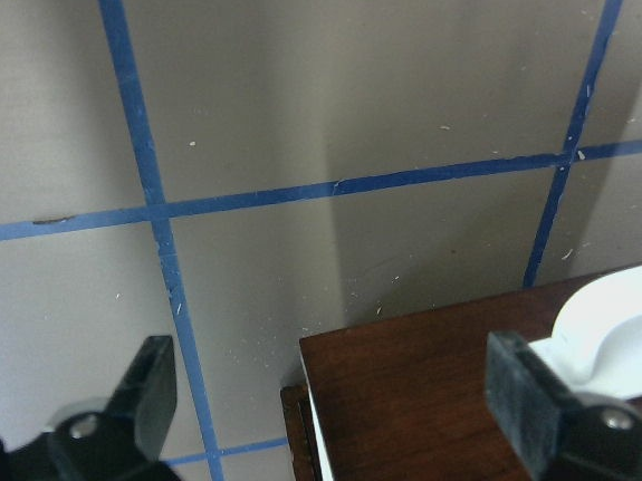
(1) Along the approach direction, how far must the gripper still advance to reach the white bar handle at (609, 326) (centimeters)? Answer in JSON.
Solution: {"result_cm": 4.4}
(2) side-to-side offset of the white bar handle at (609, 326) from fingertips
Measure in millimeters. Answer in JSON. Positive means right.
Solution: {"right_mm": 111}
